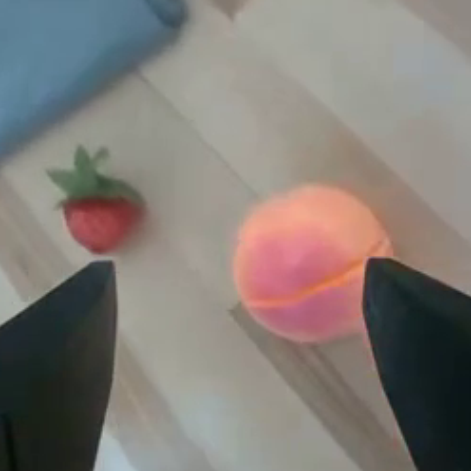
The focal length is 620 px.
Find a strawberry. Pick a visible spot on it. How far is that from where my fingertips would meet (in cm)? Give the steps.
Where the fingertips would meet: at (244, 282), depth ~ 10.9 cm
Strawberry: at (101, 204), depth ~ 25.5 cm
Ahead = object depth - fingertip depth = 25.5 - 10.9 = 14.6 cm
Right of the fingertips ~ -4.4 cm
Down from the fingertips ~ -0.7 cm
Straight-line distance = sqrt(ahead**2 + right**2 + down**2) = sqrt(14.6**2 + (-4.4)**2 + (-0.7)**2) = 15.3 cm
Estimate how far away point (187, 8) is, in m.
0.261
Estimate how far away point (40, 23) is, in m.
0.290
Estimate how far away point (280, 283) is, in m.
0.193
